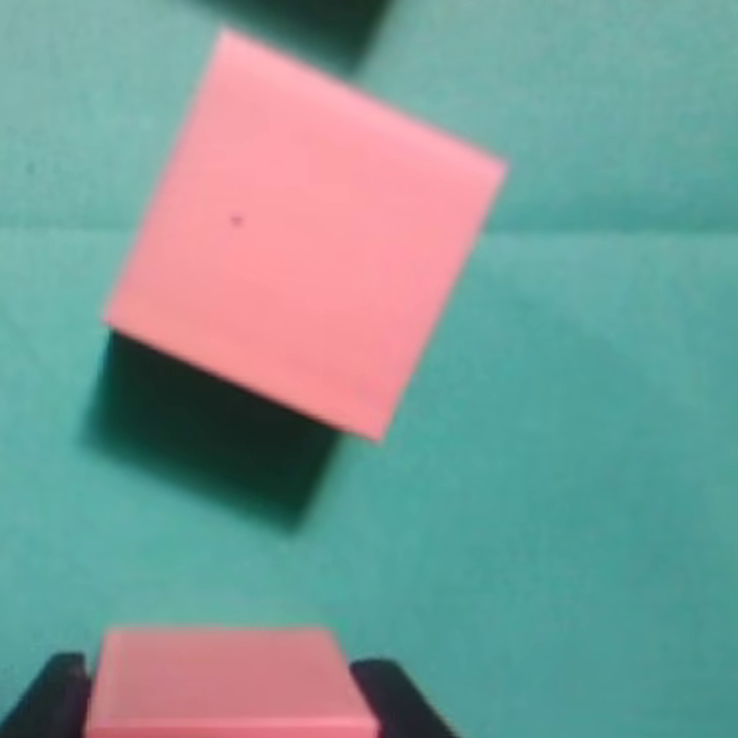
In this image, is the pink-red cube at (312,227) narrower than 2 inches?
Yes
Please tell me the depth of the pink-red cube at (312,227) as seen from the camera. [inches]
Approx. 3.7 inches
